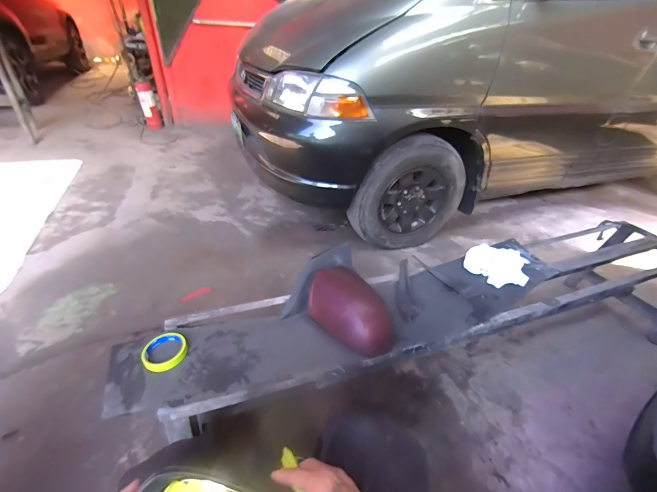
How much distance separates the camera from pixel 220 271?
163.2 cm

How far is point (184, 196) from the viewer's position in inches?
79.52

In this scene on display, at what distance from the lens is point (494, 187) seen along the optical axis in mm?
1678

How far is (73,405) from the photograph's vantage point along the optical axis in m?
0.913

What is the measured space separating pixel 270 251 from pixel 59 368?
98.4 centimetres

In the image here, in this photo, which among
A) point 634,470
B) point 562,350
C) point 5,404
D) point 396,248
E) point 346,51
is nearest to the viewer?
point 634,470

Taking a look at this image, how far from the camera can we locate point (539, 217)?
6.761ft

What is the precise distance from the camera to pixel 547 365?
3.420 ft

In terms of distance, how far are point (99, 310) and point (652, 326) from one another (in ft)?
6.705

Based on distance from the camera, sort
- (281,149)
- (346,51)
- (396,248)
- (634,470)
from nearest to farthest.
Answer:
(634,470)
(346,51)
(281,149)
(396,248)

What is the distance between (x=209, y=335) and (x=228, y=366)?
122 mm

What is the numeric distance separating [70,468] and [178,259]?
3.188 feet

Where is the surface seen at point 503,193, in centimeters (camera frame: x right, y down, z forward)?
(95.6, -28.9, 172.5)

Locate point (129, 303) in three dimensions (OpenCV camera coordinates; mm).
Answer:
(-839, 242, 1331)

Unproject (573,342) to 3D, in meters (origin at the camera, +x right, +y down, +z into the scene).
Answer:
(0.852, 0.334, 1.097)

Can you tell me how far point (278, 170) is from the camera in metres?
1.618

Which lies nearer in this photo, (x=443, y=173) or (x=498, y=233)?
(x=443, y=173)

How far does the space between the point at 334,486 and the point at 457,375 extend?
817 mm

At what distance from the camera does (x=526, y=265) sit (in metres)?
1.003

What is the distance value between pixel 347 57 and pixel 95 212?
1603 mm

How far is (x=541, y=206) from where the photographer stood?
225.2cm

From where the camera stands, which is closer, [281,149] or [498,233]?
[281,149]

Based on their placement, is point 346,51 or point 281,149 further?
point 281,149
